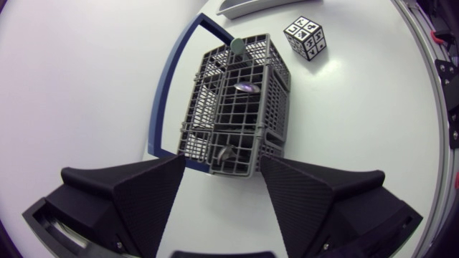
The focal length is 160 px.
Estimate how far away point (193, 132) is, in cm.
25.8
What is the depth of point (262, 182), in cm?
28.0
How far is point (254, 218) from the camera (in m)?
0.261
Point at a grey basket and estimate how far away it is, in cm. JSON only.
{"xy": [237, 118], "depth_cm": 22.5}
